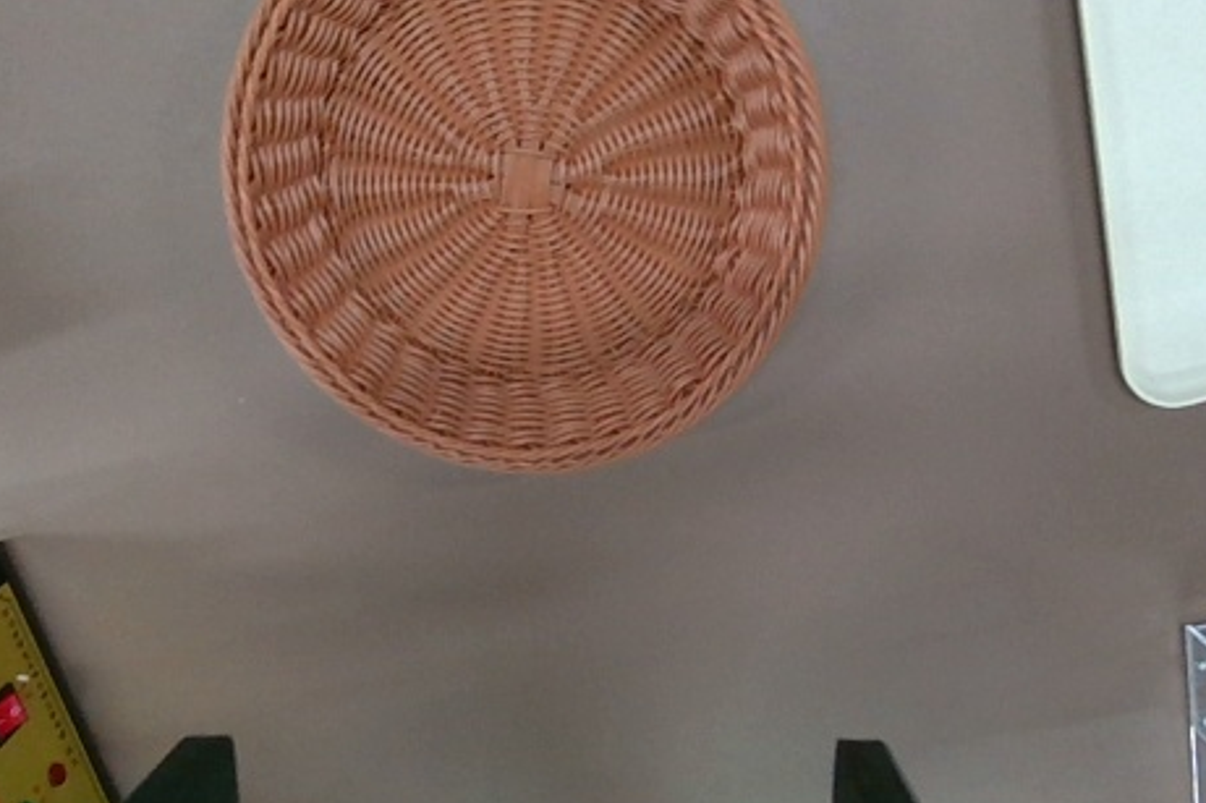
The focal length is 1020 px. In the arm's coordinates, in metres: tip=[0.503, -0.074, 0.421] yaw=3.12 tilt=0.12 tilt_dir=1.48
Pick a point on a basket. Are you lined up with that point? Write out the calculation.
Basket: pixel (527, 155)
Going straight down, the gripper lands at: (598, 312)
Offset right in the image ≈ -0.036 m
Offset up in the image ≈ 0.083 m
Image right, in the arm's axes = (cos(yaw), sin(yaw)) = (cos(3.12), sin(3.12)) = (-1.000, 0.022)
Image up, in the arm's axes = (-sin(yaw), cos(yaw)) = (-0.022, -1.000)
Move = offset right × image right + offset up × image up = -0.036 × (-1.000, 0.022) + 0.083 × (-0.022, -1.000) = (0.034, -0.084) m
Goal = tip + move = (0.503, -0.074) + (0.034, -0.084) = (0.537, -0.158) m
Distance to move = √(0.034² + (-0.084)²) = 0.091 m
Lined up (within 0.02 m)? 0.091 ≥ 0.02, so no
